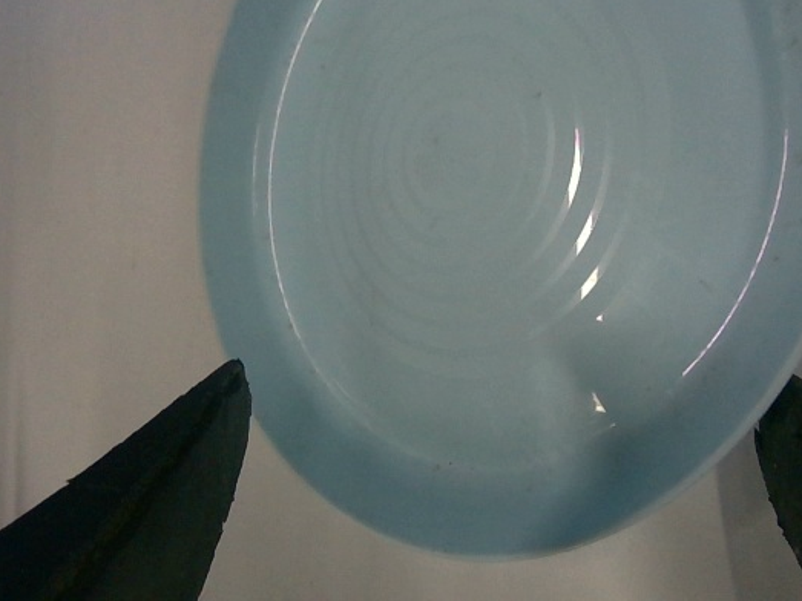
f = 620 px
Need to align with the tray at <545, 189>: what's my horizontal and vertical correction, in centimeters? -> right 1.3 cm / up 1.1 cm
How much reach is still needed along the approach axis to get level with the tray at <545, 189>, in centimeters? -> approx. 5.3 cm
